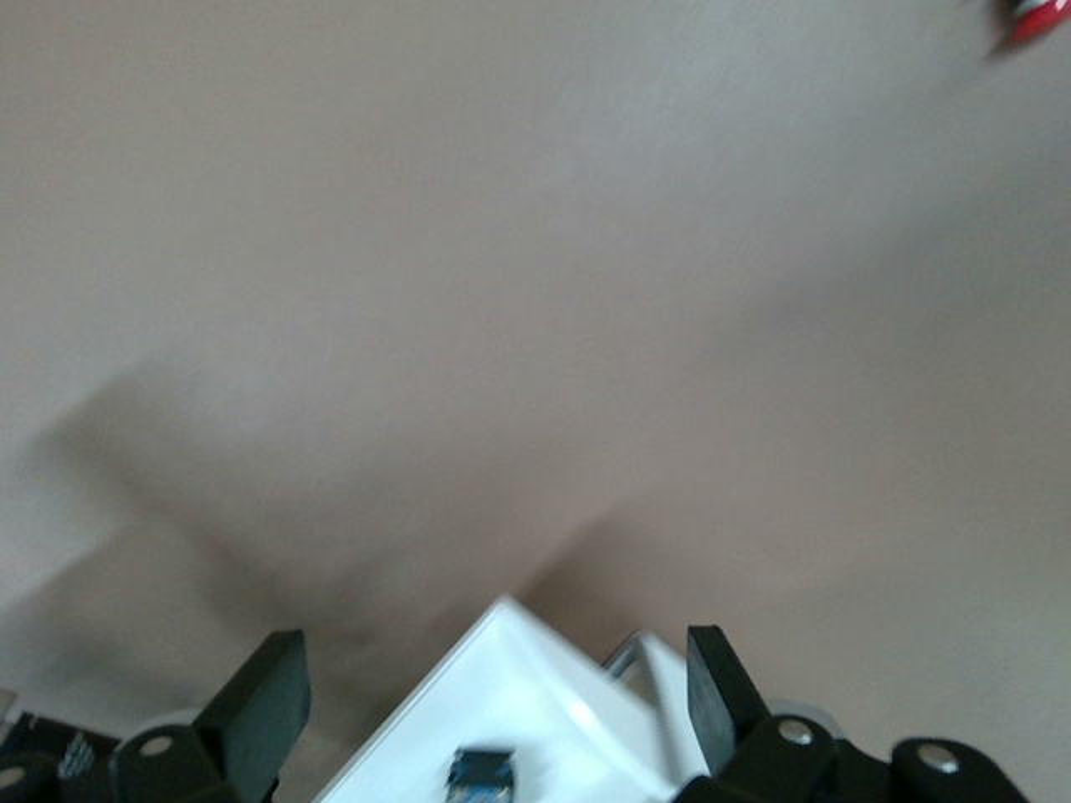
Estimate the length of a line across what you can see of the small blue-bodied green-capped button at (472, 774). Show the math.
Real size ≈ 3.8 cm
Endpoints: (449, 774), (514, 774)
Size in pixels = 514 − 449 = 65 px
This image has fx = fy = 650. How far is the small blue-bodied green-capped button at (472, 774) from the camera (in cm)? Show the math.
Distance = focal length × real size ÷ size in pixels = 650 × 3.8 ÷ 65 = 38.0 cm
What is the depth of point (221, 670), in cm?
44.0
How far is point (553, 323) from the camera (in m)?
0.40
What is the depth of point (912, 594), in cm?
42.9
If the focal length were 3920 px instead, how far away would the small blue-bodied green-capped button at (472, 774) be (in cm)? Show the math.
Distance = focal length × real size ÷ size in pixels = 3920 × 3.8 ÷ 65 = 229.2 cm
